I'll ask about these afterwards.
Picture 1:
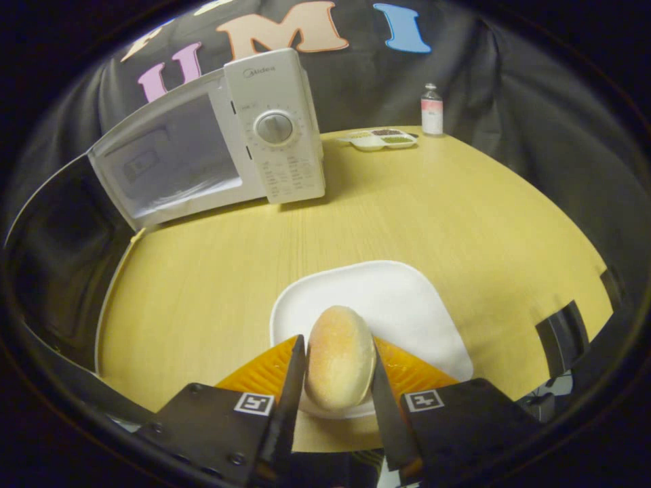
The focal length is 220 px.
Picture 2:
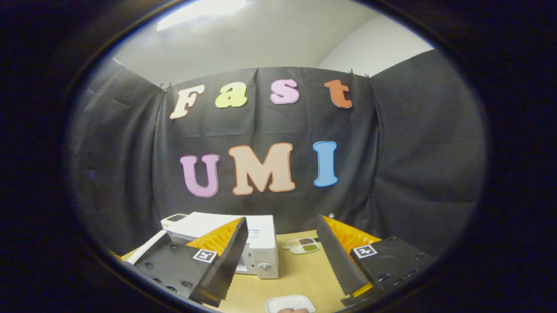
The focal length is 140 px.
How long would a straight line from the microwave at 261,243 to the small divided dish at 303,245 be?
Approx. 0.415 metres
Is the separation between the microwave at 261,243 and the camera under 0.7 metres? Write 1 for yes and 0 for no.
1
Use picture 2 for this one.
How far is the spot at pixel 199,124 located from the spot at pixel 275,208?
Approx. 0.804 metres
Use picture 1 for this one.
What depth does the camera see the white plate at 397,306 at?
Approx. 0.187 metres
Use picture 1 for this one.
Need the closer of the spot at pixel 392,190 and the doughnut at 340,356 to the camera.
The doughnut at 340,356
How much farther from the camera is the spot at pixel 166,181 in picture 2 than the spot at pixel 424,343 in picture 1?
0.611 metres
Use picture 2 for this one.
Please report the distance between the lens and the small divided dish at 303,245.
Approx. 0.650 metres
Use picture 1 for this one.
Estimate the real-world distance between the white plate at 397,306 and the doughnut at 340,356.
Approx. 0.101 metres
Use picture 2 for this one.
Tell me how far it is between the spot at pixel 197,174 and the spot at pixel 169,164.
Approx. 0.255 metres
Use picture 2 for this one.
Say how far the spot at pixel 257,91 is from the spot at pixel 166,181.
Approx. 0.987 metres
